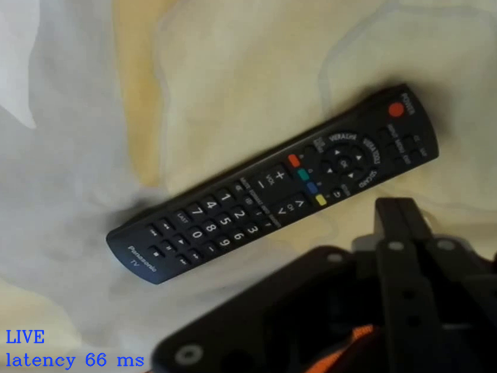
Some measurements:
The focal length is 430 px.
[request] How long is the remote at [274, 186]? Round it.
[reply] 21 cm
